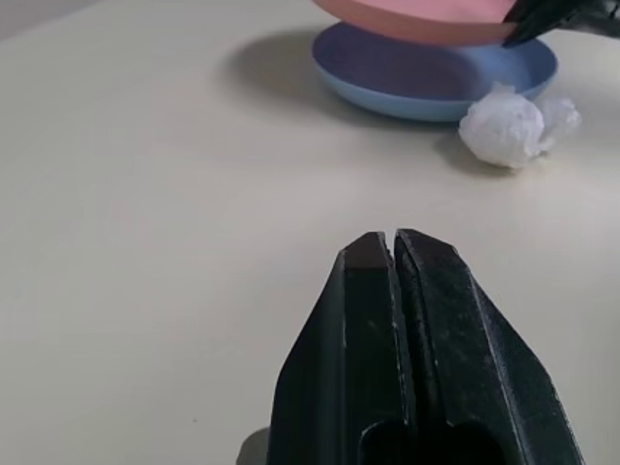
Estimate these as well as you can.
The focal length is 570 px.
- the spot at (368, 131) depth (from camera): 0.382 m
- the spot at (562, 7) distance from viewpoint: 0.332 m
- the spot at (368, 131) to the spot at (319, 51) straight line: 0.086 m
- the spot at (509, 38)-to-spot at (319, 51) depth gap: 0.069 m
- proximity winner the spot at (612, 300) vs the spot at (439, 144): the spot at (612, 300)
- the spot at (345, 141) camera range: 0.372 m
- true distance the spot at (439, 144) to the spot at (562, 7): 0.111 m
